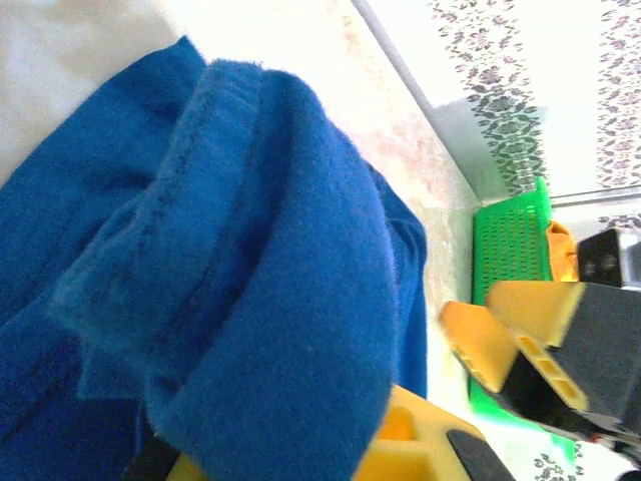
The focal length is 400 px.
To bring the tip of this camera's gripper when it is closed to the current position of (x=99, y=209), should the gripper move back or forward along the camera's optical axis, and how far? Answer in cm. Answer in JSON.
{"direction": "forward", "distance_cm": 2.9}

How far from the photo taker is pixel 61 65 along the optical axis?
0.122 metres

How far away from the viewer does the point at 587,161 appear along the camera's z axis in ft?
1.955

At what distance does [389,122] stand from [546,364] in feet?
0.775

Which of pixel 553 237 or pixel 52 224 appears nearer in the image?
pixel 52 224

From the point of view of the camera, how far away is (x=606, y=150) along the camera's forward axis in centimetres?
56.6

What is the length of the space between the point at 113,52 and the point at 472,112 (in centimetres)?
46.5

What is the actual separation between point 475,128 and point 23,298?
54.9cm

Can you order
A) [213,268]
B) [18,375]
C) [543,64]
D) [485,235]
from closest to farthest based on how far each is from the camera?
[213,268] → [18,375] → [543,64] → [485,235]

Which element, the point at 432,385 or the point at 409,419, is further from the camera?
the point at 432,385

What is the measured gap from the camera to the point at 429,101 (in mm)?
475

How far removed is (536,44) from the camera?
0.391m

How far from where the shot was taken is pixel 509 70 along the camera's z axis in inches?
16.78

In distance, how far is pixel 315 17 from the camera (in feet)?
0.845

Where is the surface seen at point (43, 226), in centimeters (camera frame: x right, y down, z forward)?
(-7.7, -0.5, 11.1)

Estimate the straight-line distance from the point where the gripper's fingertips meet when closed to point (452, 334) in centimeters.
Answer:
19.5

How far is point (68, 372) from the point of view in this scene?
4.37 inches

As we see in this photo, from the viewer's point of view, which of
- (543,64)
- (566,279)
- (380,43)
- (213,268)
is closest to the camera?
(213,268)

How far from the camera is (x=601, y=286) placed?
0.567ft

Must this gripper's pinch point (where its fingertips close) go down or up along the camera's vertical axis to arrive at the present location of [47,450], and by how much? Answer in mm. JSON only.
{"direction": "down", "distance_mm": 22}

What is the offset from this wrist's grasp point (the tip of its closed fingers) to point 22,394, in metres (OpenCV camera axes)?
(-0.079, 0.006, 0.010)

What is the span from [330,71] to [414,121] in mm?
169

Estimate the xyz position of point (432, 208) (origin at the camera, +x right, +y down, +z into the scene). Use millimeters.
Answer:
(129, -38, 429)

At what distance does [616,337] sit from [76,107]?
0.225 metres

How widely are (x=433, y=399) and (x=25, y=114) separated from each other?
37.6 cm

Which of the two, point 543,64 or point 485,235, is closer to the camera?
point 543,64

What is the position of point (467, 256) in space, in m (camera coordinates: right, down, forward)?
(0.211, 0.017, 0.542)
